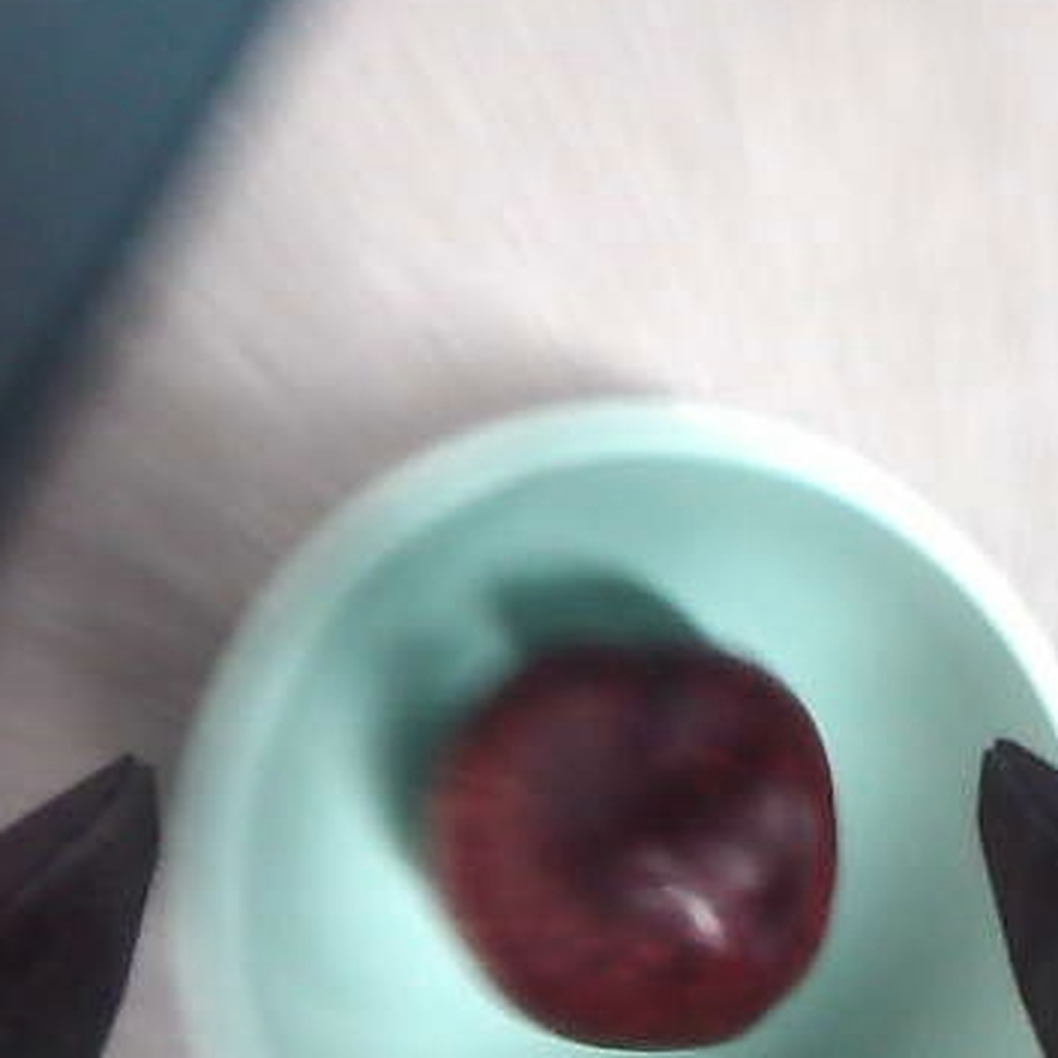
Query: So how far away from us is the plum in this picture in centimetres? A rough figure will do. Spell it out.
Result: Eighteen centimetres
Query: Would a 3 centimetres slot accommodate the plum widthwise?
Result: No
